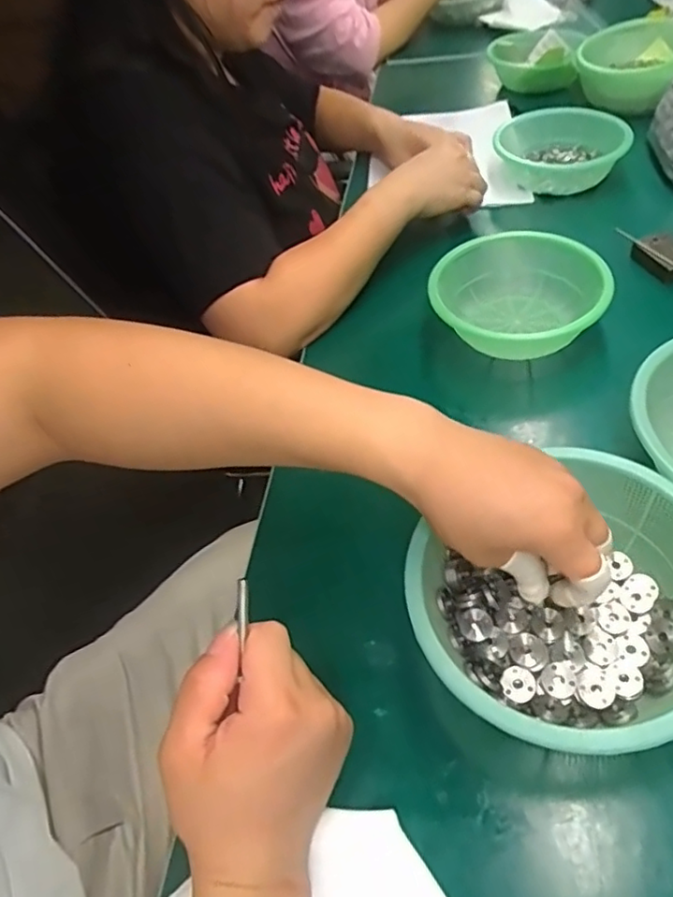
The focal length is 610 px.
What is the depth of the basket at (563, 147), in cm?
79.2
